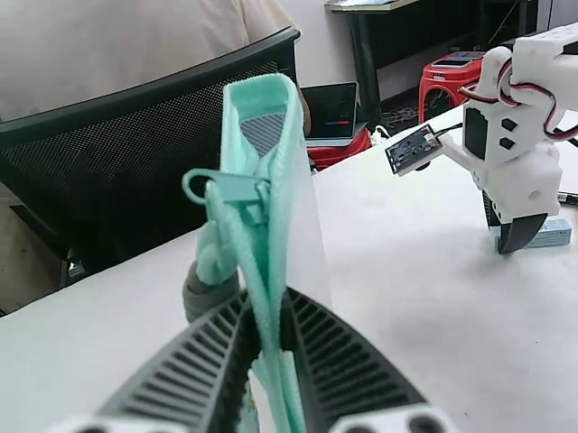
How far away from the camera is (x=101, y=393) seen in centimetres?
32.6

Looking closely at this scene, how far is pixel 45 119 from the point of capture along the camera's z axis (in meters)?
0.53

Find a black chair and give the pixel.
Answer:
(118, 125)

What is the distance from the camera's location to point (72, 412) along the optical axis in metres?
0.32

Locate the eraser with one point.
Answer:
(546, 234)
